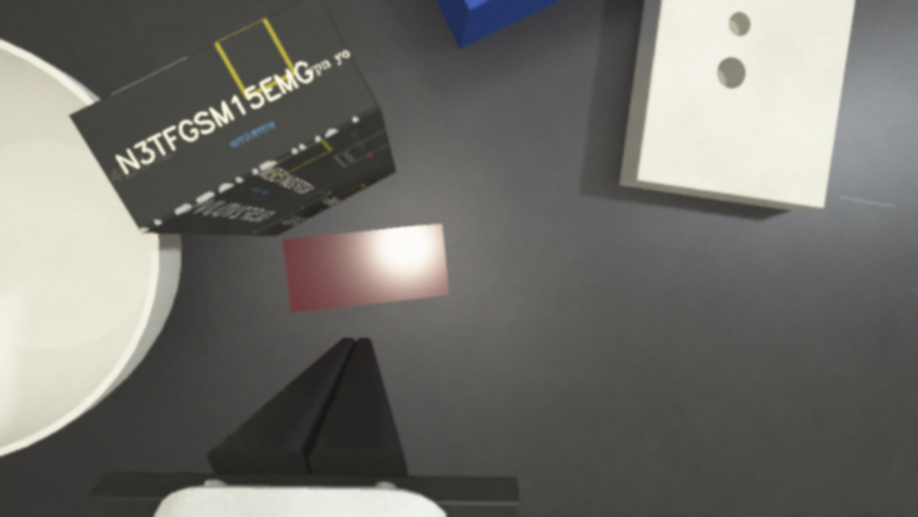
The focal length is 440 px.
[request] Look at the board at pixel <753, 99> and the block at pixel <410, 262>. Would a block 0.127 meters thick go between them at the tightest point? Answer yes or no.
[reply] No.
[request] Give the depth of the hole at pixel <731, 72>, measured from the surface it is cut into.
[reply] 0.012 meters.
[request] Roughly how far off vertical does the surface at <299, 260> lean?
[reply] 90 deg.
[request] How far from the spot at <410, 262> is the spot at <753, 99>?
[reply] 0.164 meters.
